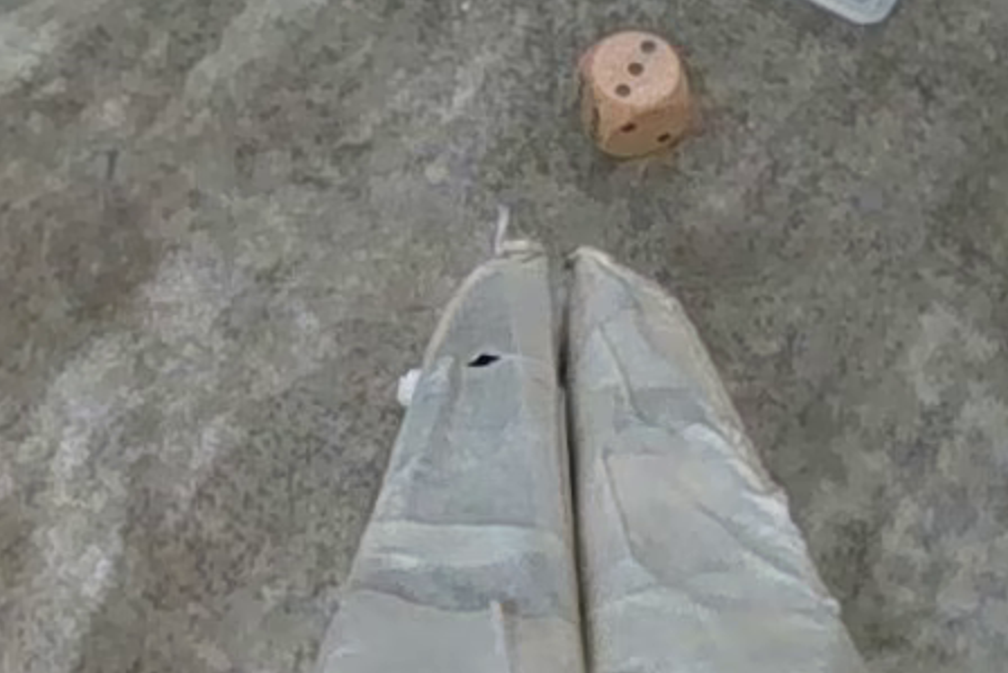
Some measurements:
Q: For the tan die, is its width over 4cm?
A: yes
